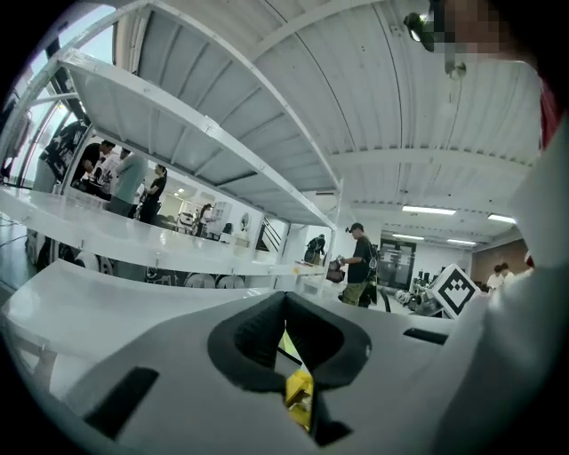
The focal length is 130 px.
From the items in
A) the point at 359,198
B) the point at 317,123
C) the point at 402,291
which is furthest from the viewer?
the point at 402,291

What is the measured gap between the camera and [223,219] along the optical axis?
4993mm

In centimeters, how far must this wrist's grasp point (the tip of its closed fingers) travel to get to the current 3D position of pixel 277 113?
91.6

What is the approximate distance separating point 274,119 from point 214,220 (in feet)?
17.116

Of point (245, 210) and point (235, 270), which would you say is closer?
point (235, 270)

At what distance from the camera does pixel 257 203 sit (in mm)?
1213

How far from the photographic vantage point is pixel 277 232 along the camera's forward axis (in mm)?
5626

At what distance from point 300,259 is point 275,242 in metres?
3.919

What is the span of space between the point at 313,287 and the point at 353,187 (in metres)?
2.606

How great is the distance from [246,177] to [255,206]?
1.944ft

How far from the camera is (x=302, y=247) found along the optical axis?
1.732 metres

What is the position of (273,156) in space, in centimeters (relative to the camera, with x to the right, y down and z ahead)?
(-9.6, -62.5, 112.5)

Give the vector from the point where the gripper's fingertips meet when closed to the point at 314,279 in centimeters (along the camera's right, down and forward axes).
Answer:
(45.7, 77.1, 184.2)

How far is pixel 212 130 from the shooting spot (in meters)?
0.348

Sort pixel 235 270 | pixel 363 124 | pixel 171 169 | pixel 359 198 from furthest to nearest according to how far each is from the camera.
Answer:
pixel 359 198, pixel 363 124, pixel 171 169, pixel 235 270

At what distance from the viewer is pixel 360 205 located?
12.048ft

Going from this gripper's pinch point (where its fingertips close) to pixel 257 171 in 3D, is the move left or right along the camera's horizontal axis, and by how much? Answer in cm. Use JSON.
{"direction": "left", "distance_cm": 11.9}

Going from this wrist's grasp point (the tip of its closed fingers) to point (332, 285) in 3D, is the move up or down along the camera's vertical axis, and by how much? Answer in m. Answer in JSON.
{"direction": "down", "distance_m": 0.816}

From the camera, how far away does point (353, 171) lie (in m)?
2.475

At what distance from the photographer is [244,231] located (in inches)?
160.14

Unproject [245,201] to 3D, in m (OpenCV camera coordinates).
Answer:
(-0.341, -0.222, 1.160)

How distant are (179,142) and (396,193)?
12.682ft

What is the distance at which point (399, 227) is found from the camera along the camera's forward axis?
4.396 metres

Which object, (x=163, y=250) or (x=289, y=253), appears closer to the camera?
(x=163, y=250)

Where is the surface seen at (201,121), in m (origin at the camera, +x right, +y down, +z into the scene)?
(-0.257, -0.327, 0.313)

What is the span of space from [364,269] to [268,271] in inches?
72.11
